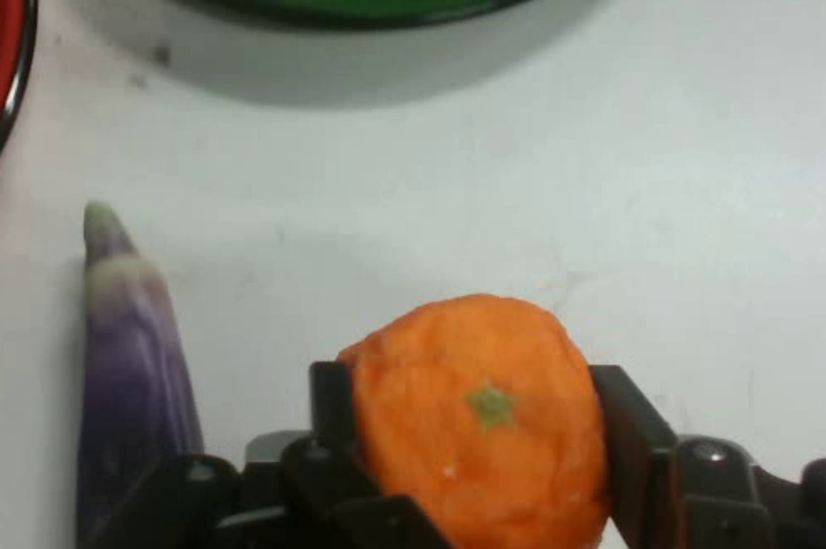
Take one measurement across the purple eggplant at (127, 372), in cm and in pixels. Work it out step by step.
Physical span ≈ 2.4 cm
Opposite edges: (84, 371), (188, 374)
Span in the image = √((188 − 84)² + (374 − 371)²) = 104 px
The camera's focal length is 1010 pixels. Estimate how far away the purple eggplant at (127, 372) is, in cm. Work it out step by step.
Distance from the camera = focal length × physical span / span in the image = 1010 × 2.4 / 104 = 23.3 cm
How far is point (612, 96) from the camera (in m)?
0.297
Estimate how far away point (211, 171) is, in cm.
29.2
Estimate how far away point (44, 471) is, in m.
0.263
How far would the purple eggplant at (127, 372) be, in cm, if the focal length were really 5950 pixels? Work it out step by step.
Distance from the camera = focal length × physical span / span in the image = 5950 × 2.4 / 104 = 137.3 cm
